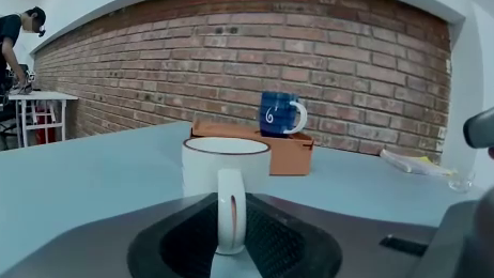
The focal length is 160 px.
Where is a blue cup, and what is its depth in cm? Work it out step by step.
Pixel: (279, 108)
Edge pixels: (282, 93), (282, 136)
Size in pixels = 136 - 93 = 43 px
Physical size ≈ 8.0 cm
Depth = focal length · physical size / size in pixels = 160 · 8.0 / 43 = 29.8 cm
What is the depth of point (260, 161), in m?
0.118
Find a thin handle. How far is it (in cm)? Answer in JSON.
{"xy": [303, 110], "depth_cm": 26.3}
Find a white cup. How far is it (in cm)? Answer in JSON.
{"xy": [229, 167], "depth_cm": 11.1}
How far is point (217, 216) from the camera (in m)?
0.093
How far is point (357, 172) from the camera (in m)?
0.331
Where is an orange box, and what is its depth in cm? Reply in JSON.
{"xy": [291, 153], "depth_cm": 29.1}
